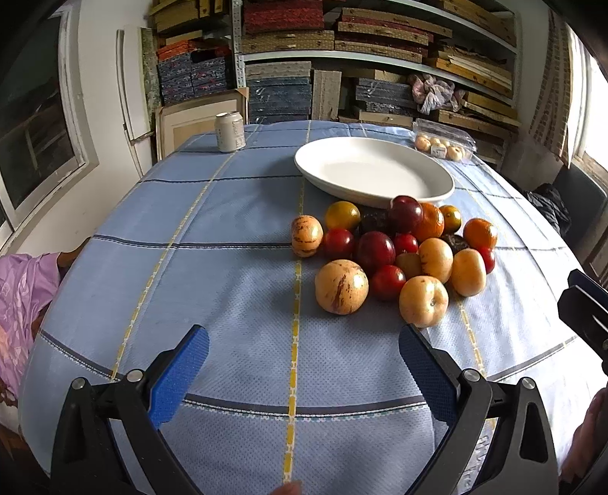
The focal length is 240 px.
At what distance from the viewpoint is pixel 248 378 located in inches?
5.70

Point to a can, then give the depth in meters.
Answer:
[230, 132], 0.449 meters

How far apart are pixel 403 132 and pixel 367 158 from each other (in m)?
0.323

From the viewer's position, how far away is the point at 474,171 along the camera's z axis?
448 millimetres

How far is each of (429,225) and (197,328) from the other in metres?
0.235

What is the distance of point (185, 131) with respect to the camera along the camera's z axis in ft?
3.993

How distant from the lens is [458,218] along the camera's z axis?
242mm

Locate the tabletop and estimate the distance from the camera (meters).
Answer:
(212, 243), 0.253 meters

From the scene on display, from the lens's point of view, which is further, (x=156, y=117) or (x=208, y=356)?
(x=156, y=117)

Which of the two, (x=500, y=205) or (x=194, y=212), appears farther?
(x=500, y=205)

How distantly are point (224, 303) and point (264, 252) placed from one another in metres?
0.071

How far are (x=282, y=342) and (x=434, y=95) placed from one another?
150.3 centimetres

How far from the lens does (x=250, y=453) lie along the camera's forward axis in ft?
0.338

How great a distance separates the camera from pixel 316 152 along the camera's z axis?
39.3 cm

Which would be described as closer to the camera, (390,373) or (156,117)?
(390,373)

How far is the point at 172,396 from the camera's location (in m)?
0.065

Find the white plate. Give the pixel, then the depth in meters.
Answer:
(374,176), 0.364 meters

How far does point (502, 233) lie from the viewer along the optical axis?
0.270 m

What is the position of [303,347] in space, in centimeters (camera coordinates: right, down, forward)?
(-0.1, 7.5, 16.4)

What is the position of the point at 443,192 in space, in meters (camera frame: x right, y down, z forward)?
(0.204, -0.082, 0.294)
